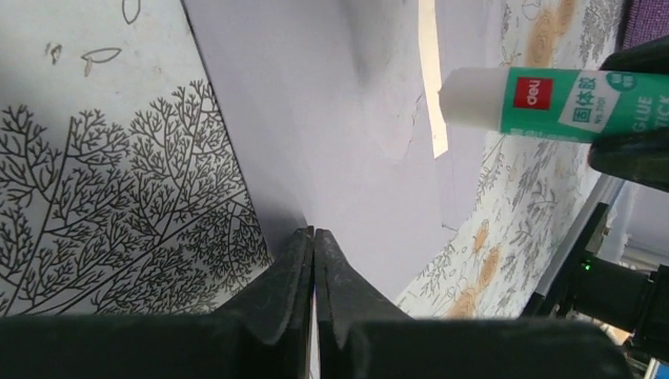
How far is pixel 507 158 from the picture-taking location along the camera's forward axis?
0.913ft

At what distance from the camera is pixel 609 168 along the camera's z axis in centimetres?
11.9

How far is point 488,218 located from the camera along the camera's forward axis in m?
0.280

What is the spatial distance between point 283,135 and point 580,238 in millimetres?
456

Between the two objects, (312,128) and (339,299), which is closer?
(339,299)

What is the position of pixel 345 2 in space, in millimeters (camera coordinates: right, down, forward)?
(3, -58, 138)

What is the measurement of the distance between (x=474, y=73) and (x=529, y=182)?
0.719 feet

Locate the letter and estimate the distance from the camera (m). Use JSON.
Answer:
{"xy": [429, 51], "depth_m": 0.181}

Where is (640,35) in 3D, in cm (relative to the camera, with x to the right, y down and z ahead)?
(26.1, -13.2, 38.9)

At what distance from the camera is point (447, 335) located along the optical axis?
1.32 inches

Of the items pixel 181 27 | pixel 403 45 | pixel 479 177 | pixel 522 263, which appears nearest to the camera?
pixel 181 27

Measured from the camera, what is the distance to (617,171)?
0.119 m

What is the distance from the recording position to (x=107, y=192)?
99 millimetres

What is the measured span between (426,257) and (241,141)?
136 millimetres

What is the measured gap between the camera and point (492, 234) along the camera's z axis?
0.295 meters

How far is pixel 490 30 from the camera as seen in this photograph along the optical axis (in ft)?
0.710
